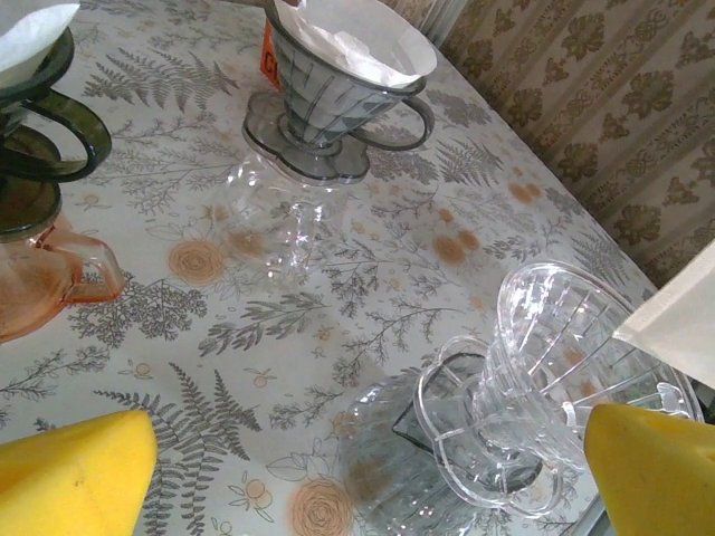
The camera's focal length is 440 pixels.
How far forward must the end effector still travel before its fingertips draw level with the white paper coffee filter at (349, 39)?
17.9 cm

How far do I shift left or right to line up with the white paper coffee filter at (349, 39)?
0.9 cm left

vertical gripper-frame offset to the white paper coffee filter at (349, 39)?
8.1 cm up

